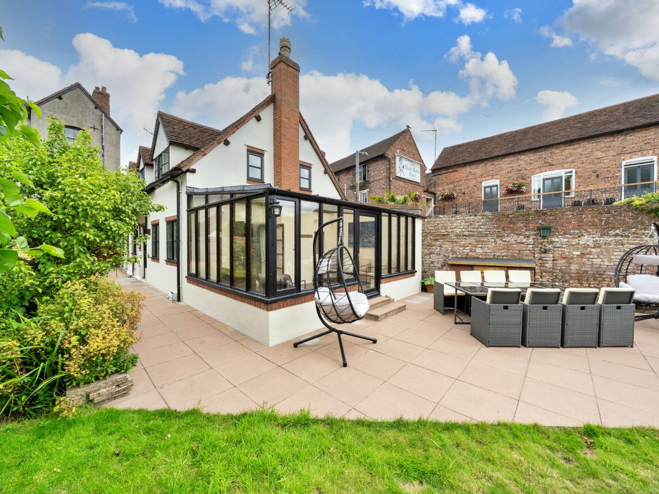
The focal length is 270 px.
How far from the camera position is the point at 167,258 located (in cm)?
909

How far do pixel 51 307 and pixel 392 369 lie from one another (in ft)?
14.2

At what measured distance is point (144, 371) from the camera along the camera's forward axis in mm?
3844

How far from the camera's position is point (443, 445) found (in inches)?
93.5

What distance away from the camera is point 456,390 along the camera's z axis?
3.24 metres

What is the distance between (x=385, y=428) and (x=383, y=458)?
1.24ft

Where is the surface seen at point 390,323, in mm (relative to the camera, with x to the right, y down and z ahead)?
(1367, 1678, 5870)

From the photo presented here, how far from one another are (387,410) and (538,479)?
1.31m

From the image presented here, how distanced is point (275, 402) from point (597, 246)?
9.12 metres

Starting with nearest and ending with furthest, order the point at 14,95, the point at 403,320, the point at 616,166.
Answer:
the point at 14,95, the point at 403,320, the point at 616,166

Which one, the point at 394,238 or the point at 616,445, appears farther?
the point at 394,238

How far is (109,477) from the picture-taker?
7.02 feet

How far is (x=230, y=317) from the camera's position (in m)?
5.64

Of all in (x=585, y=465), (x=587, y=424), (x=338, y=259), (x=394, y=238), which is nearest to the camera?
(x=585, y=465)

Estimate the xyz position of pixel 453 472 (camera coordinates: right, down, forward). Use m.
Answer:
(1.00, 1.81, 2.12)

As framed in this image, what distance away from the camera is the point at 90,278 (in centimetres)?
413

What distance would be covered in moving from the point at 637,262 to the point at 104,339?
31.8 feet

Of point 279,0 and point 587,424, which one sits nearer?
point 587,424

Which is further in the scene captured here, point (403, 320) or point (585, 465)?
point (403, 320)

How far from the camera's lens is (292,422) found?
8.95 feet

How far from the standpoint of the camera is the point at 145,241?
5406 millimetres

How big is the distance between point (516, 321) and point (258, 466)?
437cm

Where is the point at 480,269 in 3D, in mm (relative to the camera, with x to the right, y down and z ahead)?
(4786, 725, 8326)
